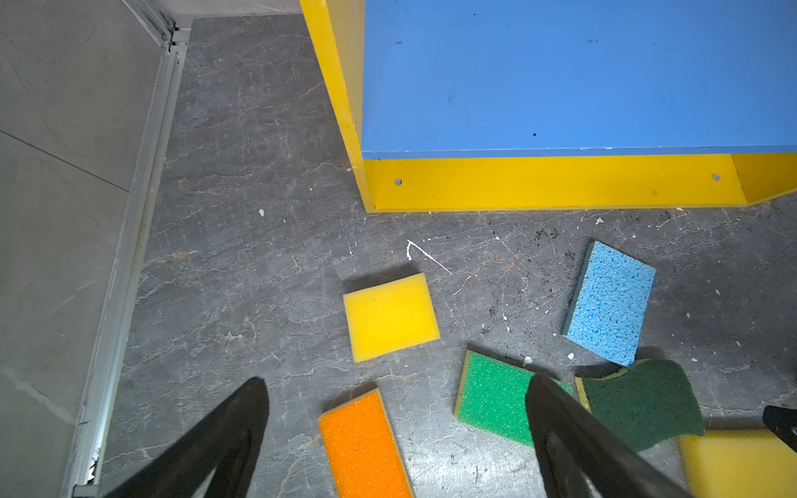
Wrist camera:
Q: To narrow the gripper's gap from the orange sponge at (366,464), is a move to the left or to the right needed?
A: left
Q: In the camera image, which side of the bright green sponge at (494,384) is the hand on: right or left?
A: left
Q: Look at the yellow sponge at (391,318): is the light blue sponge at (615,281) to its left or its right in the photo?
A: right
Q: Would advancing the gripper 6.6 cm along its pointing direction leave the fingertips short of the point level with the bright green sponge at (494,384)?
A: yes
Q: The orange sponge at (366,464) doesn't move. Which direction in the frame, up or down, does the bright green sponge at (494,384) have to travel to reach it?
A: down
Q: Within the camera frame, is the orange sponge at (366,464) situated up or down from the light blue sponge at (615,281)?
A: down
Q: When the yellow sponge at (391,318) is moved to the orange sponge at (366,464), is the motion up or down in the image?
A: down
